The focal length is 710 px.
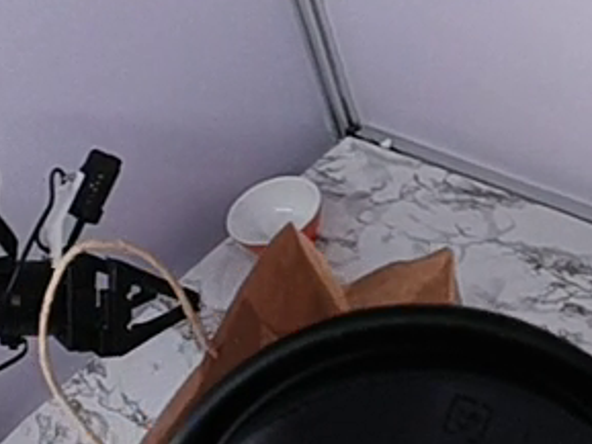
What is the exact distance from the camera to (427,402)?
0.295 ft

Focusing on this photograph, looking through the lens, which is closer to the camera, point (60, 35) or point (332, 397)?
point (332, 397)

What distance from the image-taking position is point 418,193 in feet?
2.84

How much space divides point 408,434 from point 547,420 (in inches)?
0.73

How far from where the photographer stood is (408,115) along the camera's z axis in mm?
946

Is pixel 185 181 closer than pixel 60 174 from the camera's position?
No

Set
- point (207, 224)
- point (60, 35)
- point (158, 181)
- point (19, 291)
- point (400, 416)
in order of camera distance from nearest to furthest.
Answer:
1. point (400, 416)
2. point (19, 291)
3. point (60, 35)
4. point (158, 181)
5. point (207, 224)

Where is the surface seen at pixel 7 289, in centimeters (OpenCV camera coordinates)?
(-20.4, 4.6, 47.0)

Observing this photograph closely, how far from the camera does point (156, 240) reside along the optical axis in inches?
35.99

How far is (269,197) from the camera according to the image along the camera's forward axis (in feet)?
2.90

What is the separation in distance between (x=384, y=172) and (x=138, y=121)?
0.32 meters

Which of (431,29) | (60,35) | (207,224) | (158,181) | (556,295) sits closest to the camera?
(556,295)

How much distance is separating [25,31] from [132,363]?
15.38 inches

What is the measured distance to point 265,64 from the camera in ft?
3.09

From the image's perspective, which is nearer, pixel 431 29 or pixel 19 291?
pixel 19 291

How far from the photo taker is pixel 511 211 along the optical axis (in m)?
0.79

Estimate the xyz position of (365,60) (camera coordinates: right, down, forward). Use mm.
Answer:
(92, -219, 940)

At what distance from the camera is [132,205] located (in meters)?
0.87

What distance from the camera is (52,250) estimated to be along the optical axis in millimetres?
504

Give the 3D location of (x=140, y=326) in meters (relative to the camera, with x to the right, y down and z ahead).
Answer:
(-0.112, 0.073, 0.494)

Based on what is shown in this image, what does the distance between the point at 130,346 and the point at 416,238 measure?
42.3 centimetres

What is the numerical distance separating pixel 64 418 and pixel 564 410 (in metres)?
0.78

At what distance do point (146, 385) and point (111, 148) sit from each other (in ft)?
0.92
